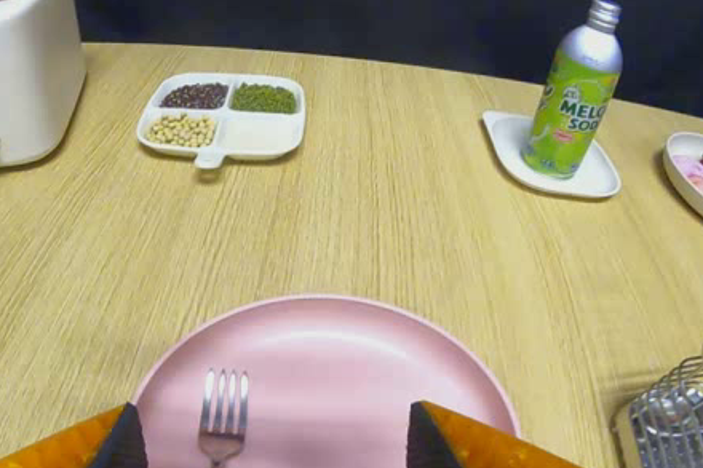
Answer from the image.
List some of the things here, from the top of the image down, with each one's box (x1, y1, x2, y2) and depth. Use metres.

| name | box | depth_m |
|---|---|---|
| white divided plate | [136, 72, 307, 169] | 0.463 |
| white divided plate | [483, 112, 622, 198] | 0.453 |

